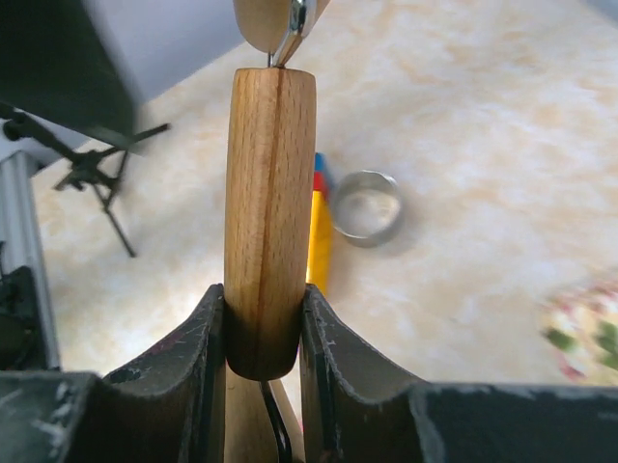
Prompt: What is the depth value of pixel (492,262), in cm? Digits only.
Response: 38.7

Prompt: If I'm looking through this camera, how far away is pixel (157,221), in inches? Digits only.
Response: 19.7

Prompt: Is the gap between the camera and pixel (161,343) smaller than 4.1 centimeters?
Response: No

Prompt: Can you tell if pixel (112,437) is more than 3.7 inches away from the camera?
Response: No

